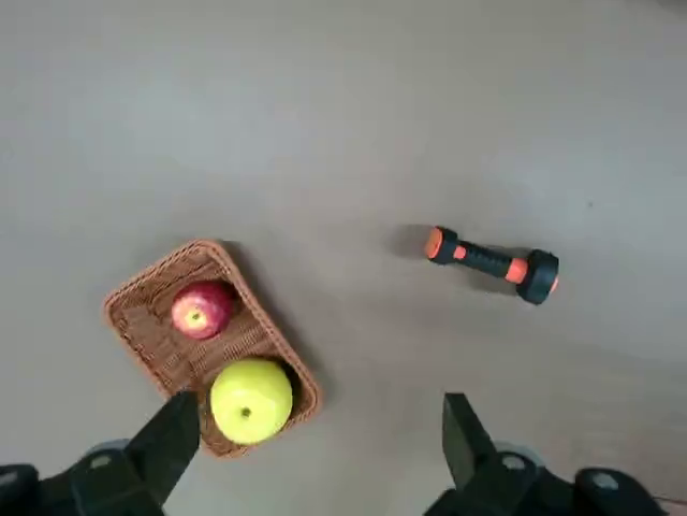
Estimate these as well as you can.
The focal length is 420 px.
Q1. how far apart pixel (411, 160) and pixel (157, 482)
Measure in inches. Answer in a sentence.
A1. Between pixel (411, 160) and pixel (157, 482), the distance is 21.1 inches.

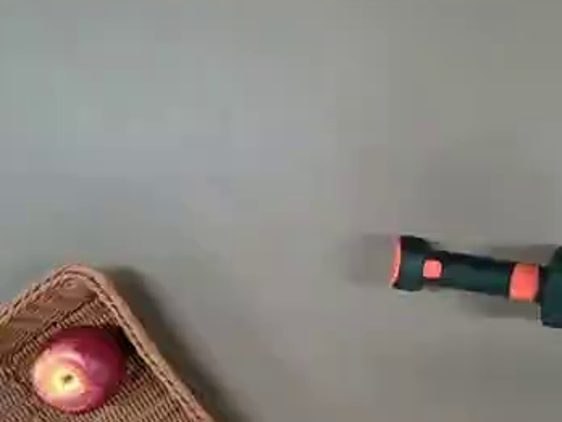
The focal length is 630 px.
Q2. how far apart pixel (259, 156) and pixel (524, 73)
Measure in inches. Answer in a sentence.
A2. Between pixel (259, 156) and pixel (524, 73), the distance is 10.2 inches.

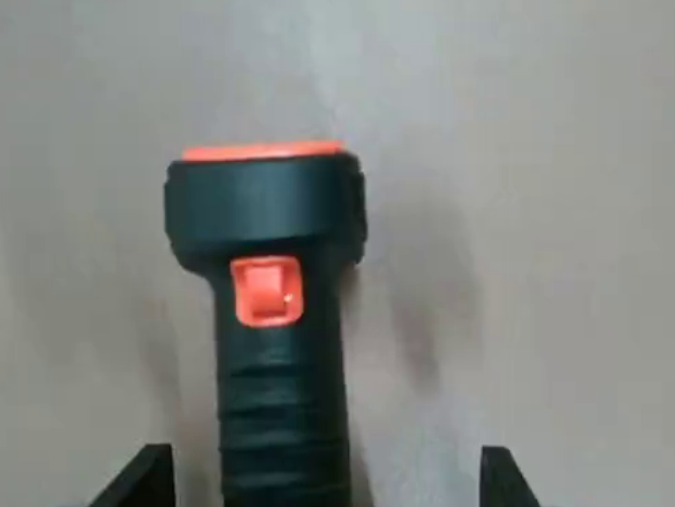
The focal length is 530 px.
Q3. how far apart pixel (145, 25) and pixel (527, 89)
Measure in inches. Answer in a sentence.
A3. Between pixel (145, 25) and pixel (527, 89), the distance is 5.3 inches.

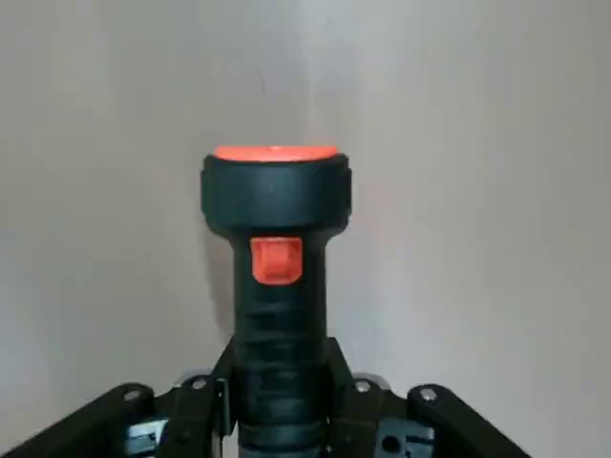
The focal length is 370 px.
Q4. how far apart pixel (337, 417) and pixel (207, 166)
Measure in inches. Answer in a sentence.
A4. Between pixel (337, 417) and pixel (207, 166), the distance is 3.0 inches.

